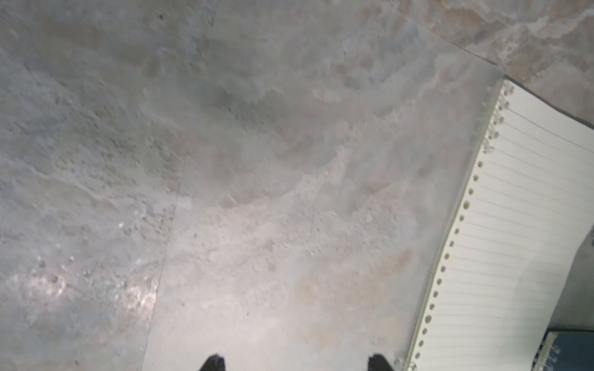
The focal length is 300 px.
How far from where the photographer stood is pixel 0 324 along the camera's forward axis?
5.41 inches

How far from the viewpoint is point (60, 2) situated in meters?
0.123

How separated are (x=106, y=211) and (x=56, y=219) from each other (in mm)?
20

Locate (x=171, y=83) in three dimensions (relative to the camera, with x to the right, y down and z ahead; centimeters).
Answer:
(-5.9, -4.4, 14.2)

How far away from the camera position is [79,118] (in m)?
0.132

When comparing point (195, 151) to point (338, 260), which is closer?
point (195, 151)

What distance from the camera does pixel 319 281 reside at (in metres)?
0.193

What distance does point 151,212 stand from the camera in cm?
15.0

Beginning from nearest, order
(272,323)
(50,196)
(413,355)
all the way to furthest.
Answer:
(50,196), (272,323), (413,355)

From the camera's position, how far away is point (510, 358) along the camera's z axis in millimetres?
288

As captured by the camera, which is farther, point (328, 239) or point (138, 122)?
point (328, 239)

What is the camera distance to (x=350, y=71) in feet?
0.561

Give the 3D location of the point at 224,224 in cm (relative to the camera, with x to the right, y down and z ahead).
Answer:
(-3.9, 2.0, 16.4)

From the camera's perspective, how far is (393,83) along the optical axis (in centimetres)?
18.2

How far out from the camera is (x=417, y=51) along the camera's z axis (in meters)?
0.183

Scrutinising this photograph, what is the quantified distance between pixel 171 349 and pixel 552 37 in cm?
31.8

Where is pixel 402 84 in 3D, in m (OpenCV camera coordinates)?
(0.063, -0.057, 0.184)

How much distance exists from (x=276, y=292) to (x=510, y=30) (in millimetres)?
222

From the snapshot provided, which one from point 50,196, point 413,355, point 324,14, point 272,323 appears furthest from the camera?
point 413,355

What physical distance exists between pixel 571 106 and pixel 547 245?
11.3cm

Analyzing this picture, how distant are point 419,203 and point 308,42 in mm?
123

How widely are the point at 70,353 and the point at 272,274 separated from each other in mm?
108

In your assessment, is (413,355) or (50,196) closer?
(50,196)
